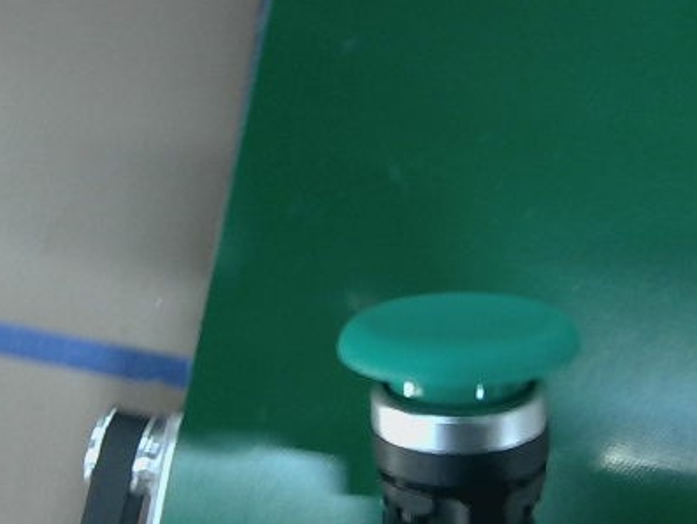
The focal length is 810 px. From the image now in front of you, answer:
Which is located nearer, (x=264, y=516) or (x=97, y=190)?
(x=264, y=516)

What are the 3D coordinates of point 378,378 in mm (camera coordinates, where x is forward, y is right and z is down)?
(137, 5, 20)

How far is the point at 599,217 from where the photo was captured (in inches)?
6.89

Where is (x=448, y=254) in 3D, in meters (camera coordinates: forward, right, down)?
(0.177, 0.022, -0.002)

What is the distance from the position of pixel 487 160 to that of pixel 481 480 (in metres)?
0.08

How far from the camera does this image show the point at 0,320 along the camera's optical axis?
0.26m

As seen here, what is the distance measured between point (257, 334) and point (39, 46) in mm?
126

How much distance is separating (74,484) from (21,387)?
3.5cm

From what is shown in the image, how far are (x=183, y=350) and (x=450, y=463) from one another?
15.1cm

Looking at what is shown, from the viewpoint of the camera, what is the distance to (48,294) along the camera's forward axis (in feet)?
0.85

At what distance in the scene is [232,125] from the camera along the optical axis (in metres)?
0.25

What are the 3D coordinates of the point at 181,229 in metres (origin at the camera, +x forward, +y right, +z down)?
(0.254, -0.051, -0.010)

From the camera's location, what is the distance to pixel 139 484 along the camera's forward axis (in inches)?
8.62

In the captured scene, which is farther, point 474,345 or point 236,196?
point 236,196

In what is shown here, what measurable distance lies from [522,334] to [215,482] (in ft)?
0.29

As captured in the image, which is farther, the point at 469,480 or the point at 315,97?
the point at 315,97

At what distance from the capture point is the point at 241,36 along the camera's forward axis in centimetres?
24.7

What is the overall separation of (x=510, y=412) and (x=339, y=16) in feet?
0.31

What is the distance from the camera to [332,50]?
17.4 centimetres

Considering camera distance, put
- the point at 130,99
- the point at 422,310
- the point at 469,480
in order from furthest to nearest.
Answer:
the point at 130,99 > the point at 422,310 > the point at 469,480

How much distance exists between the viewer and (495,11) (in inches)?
6.76

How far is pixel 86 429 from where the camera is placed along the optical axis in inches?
10.33

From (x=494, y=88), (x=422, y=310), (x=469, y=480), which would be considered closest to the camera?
(x=469, y=480)
